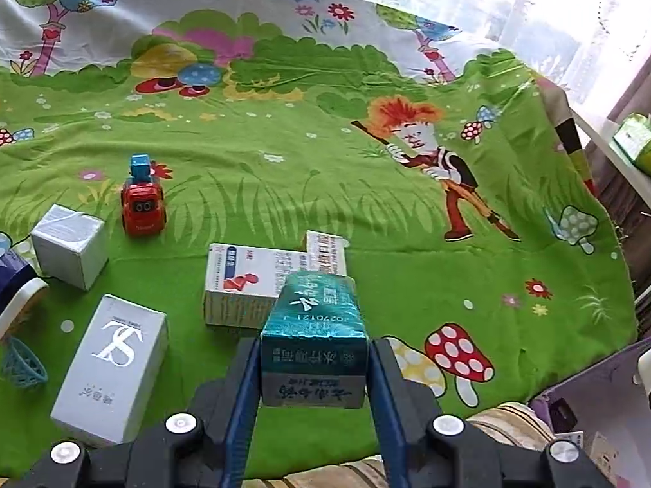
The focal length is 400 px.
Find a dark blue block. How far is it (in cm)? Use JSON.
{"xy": [0, 290], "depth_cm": 19.9}
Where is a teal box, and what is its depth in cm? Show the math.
Position in the image: (316, 344)
Edges: (260, 337), (369, 341)
Apparent size = sqrt((369 - 260)^2 + (341 - 337)^2) = 109 px
True size: about 3.1 cm
Depth = focal length * true size / apparent size = 400 * 3.1 / 109 = 11.4 cm
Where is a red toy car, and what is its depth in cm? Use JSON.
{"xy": [142, 203], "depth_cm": 27.6}
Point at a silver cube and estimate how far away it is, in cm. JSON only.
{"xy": [71, 245], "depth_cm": 22.0}
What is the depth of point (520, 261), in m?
0.39
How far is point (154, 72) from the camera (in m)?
0.45
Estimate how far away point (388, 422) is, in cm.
8.1
